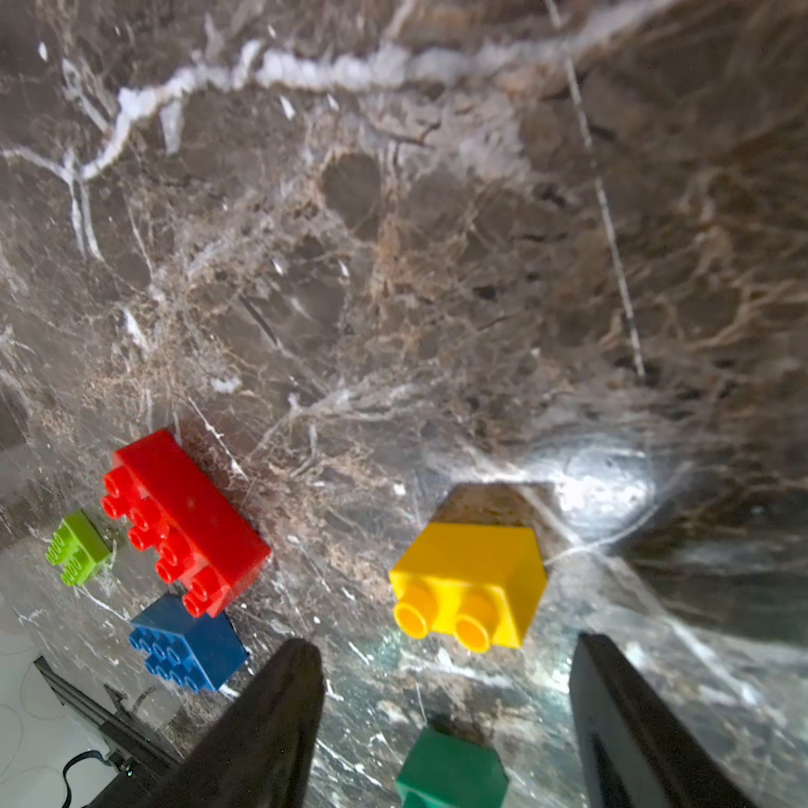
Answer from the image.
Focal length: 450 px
**After a 2.3 cm push forward along its pointing axis, is the end effector still shy of the yellow brick?**
no

**Please tell me if, in the camera image, the end effector must shift up or down to be aimed at the yellow brick.**
up

**How far across, left or right, is the yellow brick from the jaws? (in centimetres) Leave out the unit. Use signs: + is right.**
0.4

